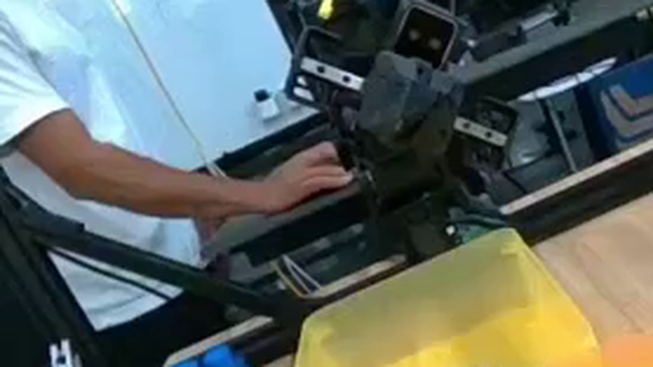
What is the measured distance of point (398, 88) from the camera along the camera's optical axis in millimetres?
554

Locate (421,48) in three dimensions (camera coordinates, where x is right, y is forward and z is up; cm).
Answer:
(7.7, 61.3, 10.5)

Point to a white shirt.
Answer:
(12,62)

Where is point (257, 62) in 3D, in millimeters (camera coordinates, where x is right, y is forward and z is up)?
(-273, 3392, 500)

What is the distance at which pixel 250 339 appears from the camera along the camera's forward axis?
0.814m

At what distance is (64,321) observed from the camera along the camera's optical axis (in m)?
0.770

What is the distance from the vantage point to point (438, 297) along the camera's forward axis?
618 millimetres

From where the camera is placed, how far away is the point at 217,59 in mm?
3399

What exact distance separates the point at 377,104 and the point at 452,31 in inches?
3.76

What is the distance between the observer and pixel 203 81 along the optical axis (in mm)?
3414

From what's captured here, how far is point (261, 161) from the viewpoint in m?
3.414

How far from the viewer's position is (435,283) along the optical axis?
61.8 centimetres

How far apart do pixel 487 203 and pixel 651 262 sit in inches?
12.63
